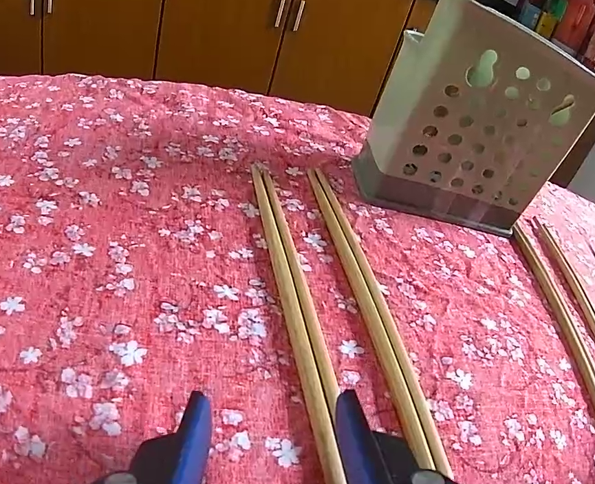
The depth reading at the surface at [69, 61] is 1.145 metres.
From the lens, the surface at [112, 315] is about 0.159 metres away.
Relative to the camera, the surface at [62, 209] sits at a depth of 0.196 metres.
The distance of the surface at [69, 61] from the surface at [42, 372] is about 1.361 metres.
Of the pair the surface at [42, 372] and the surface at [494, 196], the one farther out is the surface at [494, 196].
